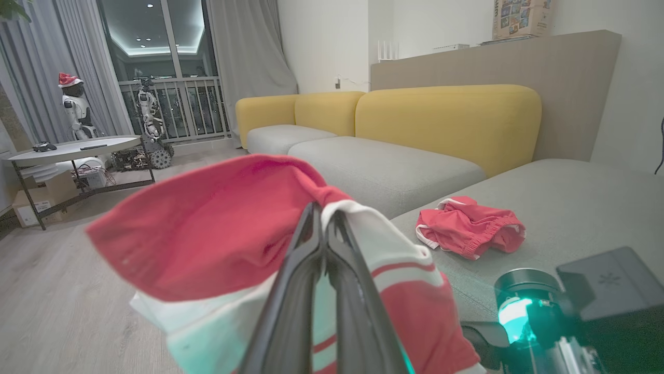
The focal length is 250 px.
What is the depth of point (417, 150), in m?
1.36
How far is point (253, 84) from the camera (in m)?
3.60
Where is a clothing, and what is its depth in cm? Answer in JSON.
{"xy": [197, 247], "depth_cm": 11.5}
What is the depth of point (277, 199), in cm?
12.4
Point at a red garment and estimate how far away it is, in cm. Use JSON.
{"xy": [469, 227], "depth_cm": 50.6}
